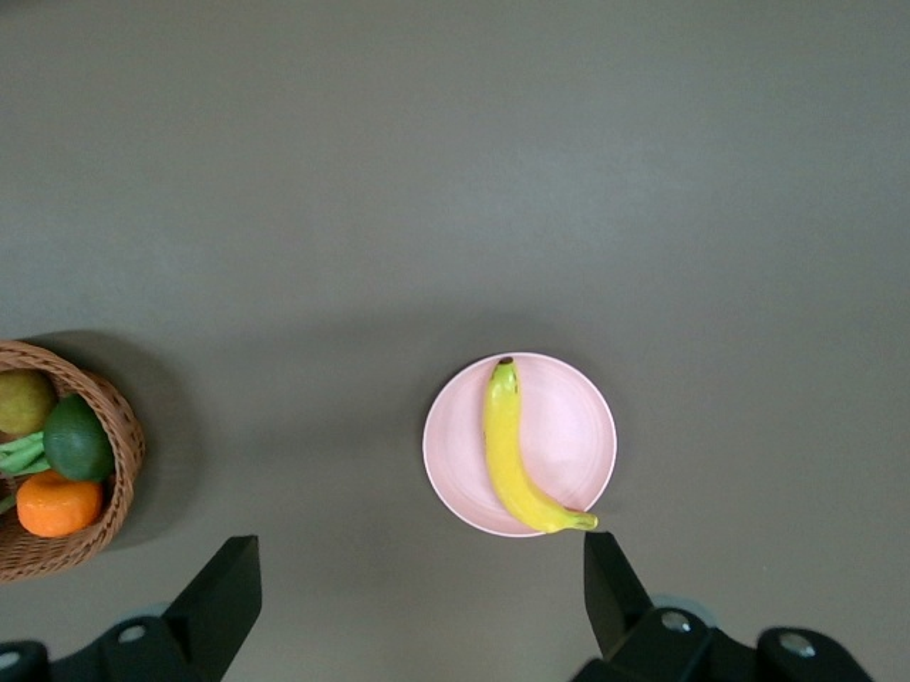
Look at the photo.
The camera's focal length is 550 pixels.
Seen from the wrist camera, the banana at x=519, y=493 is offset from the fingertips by 8 cm to the right.
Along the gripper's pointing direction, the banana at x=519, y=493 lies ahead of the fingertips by 38 cm.
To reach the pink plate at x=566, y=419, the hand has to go right.
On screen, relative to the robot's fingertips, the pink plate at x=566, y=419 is higher.
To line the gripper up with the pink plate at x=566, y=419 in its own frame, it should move 13 cm to the right and 7 cm down.
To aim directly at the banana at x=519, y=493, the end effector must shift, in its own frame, down.
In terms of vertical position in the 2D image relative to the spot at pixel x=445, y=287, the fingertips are further down.
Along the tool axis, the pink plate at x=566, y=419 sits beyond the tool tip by 40 cm.
